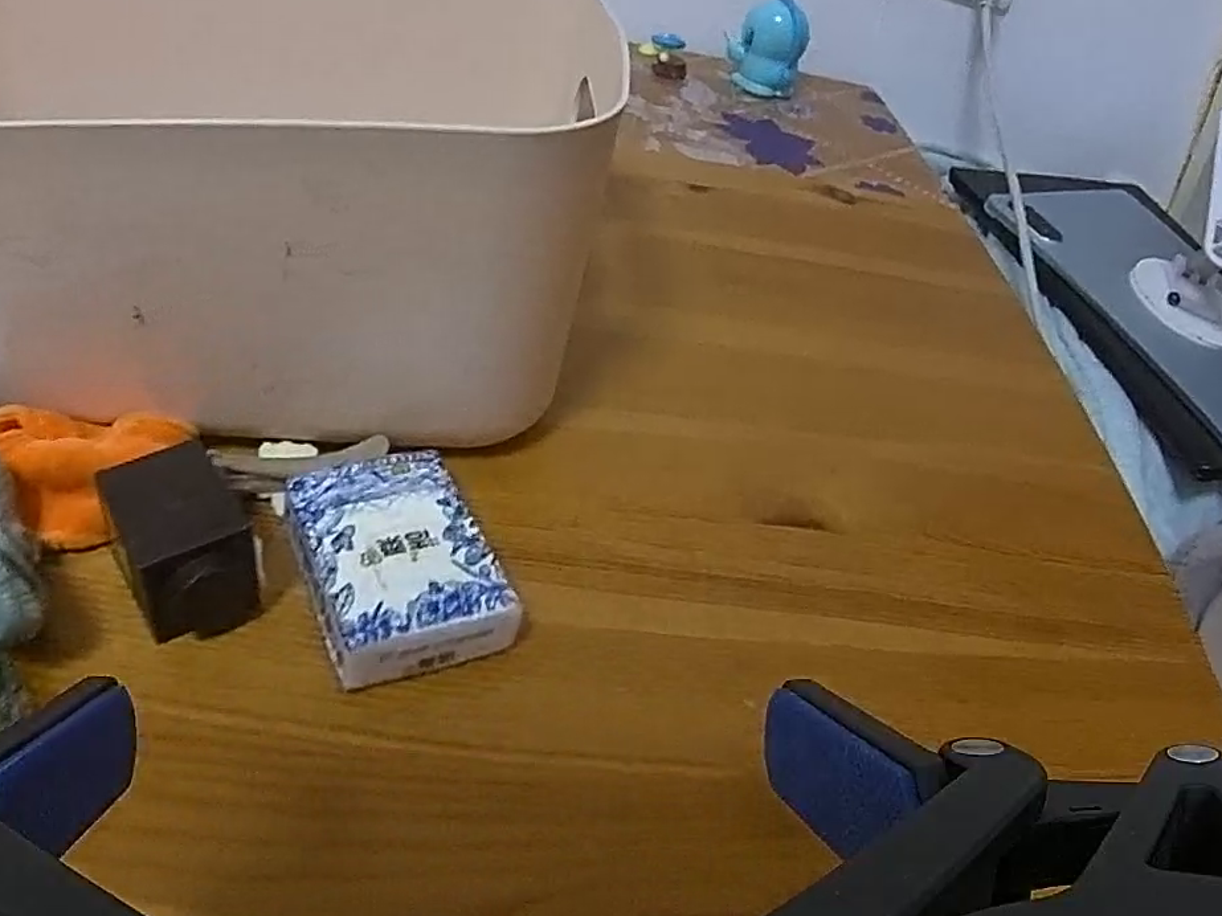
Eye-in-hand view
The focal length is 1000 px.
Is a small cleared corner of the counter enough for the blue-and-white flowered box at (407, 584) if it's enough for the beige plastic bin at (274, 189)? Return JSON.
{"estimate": "yes"}
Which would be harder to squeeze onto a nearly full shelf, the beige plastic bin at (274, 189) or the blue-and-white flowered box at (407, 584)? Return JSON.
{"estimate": "the beige plastic bin"}
